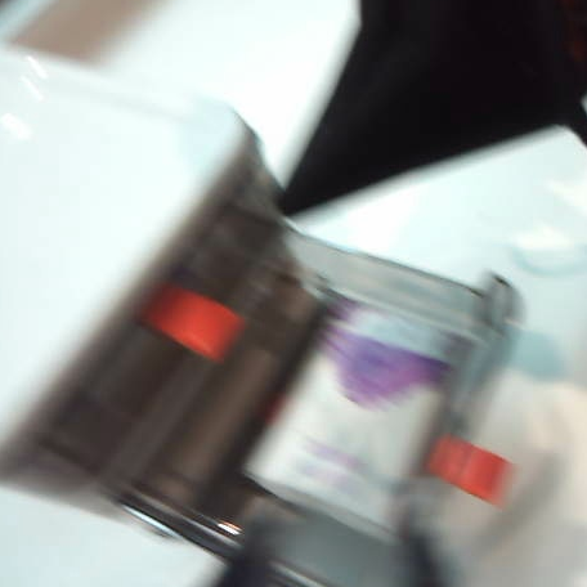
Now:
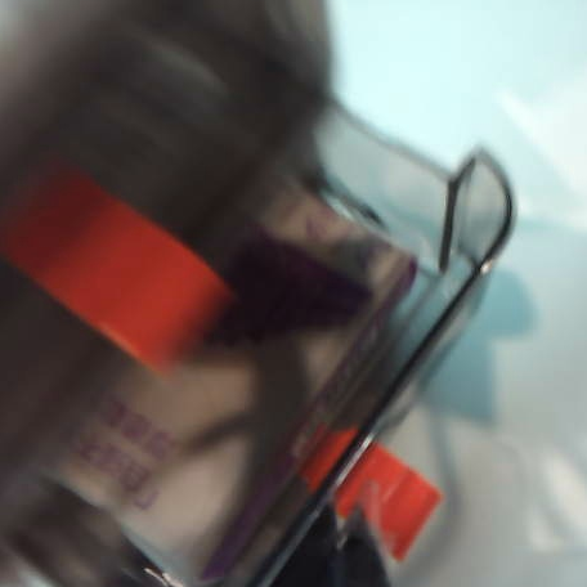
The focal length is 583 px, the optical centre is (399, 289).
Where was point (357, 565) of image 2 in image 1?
on the gripper
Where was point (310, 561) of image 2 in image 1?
on the gripper
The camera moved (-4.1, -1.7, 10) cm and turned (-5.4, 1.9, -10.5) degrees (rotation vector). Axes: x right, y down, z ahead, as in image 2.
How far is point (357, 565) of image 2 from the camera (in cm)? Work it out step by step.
Same point in image 1: it moves with the camera, so can't triangulate
Estimated depth ≈ 8.0 cm
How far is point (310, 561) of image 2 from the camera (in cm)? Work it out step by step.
Same point in image 1: it moves with the camera, so can't triangulate
Estimated depth ≈ 8.1 cm
